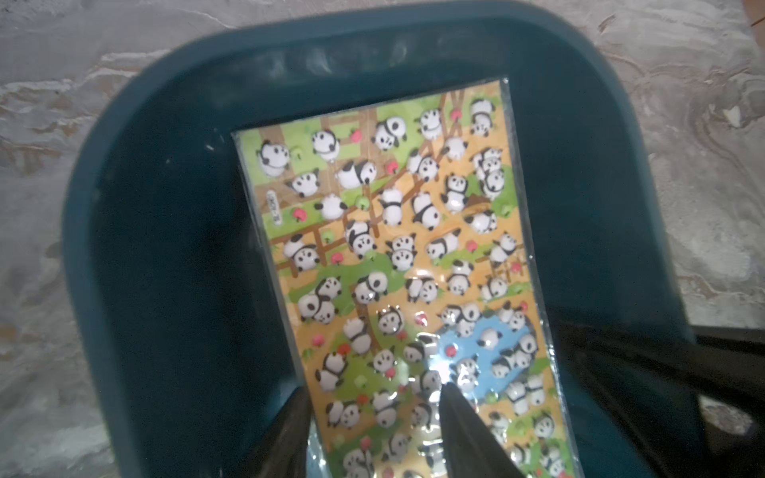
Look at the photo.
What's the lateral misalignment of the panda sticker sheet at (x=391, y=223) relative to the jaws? right 0.005 m
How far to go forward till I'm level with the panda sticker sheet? approx. 0.024 m
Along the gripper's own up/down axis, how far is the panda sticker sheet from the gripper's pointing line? up 0.052 m
